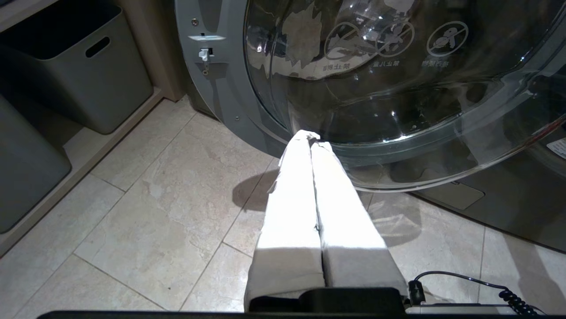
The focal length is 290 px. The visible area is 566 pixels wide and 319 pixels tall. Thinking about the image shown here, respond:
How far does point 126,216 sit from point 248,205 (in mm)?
355

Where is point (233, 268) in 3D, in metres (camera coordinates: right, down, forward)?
(-0.128, 0.288, 0.766)

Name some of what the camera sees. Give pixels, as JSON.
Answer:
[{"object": "round glass door", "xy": [397, 88]}]

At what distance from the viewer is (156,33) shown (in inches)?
32.93

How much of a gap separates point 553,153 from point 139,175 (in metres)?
1.073

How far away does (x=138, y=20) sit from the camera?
81.2cm

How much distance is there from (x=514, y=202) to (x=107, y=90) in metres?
1.170

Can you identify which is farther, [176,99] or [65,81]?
[176,99]

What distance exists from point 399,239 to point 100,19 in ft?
3.506

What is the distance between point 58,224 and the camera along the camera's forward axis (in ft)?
2.723

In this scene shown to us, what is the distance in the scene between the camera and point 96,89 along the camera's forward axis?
837 millimetres

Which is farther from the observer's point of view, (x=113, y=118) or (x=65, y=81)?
(x=113, y=118)

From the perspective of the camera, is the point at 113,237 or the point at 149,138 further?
the point at 149,138

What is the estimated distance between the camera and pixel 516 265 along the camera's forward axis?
2.592 feet

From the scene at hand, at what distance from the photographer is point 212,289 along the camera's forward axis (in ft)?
2.422

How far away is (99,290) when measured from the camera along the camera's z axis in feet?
2.421

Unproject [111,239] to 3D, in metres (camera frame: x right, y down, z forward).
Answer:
(-0.478, 0.220, 0.805)

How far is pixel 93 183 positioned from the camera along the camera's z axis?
895mm
